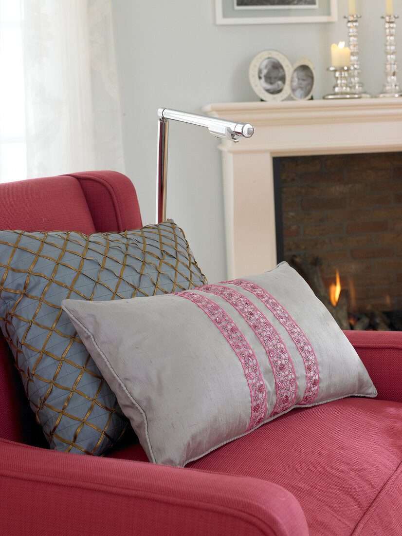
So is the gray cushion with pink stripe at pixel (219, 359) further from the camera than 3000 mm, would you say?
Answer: No
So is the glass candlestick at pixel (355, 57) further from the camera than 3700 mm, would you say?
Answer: No
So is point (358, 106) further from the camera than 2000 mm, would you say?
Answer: Yes
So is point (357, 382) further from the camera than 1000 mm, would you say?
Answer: Yes
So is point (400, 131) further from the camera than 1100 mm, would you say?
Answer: Yes
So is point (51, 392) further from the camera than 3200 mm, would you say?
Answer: No
